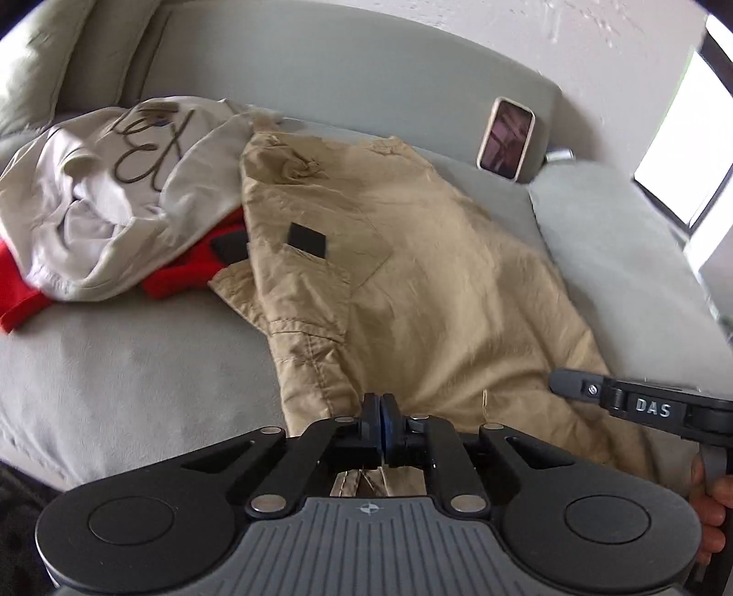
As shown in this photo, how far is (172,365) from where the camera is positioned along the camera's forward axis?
185 millimetres

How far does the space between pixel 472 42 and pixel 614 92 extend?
0.392 metres

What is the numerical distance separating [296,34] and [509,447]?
789 millimetres

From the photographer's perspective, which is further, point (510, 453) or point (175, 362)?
point (175, 362)

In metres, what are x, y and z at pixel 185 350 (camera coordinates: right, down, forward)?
(-0.119, 0.018, 0.196)

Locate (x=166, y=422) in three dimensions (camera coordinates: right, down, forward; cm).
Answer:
(-11.4, 5.6, 16.1)

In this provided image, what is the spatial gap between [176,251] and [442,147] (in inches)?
21.74

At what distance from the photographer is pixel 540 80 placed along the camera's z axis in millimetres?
556

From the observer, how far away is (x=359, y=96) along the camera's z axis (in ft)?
1.846

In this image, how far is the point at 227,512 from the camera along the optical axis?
0.178 feet

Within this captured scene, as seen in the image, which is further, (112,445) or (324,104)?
(324,104)

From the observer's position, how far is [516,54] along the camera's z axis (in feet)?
1.775

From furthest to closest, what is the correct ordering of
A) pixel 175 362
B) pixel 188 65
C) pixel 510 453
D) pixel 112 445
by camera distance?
pixel 188 65 > pixel 175 362 > pixel 112 445 > pixel 510 453

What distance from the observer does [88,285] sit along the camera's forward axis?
17.8 centimetres

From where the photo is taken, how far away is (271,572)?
0.041 metres

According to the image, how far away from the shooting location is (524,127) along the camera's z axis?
582mm

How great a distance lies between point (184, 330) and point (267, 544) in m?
0.195

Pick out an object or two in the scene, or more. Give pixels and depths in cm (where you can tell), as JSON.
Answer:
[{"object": "tan garment", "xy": [435, 275]}, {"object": "red garment", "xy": [183, 275], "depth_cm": 21.9}, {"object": "phone", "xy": [506, 138], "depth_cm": 58.5}, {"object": "grey sofa seat", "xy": [114, 376], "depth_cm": 16.2}]
